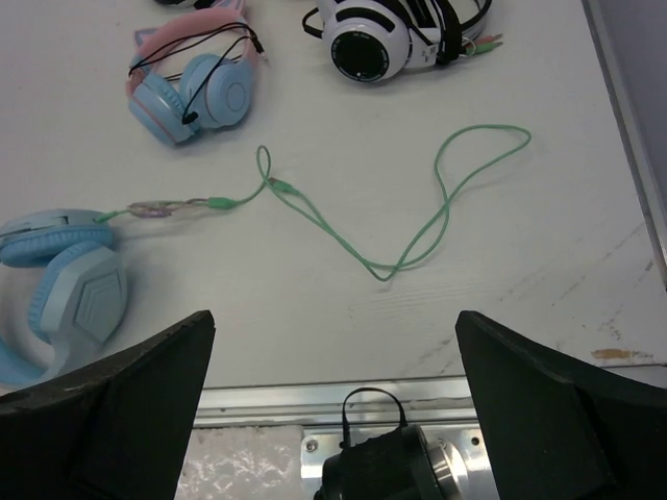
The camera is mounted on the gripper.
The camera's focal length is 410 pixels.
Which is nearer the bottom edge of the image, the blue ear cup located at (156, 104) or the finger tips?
the finger tips
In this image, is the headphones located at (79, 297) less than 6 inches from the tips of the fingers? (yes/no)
no
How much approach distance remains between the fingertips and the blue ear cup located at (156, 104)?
35.0 centimeters
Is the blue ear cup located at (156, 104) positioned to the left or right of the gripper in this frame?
left
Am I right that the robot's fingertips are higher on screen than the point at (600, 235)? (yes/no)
no
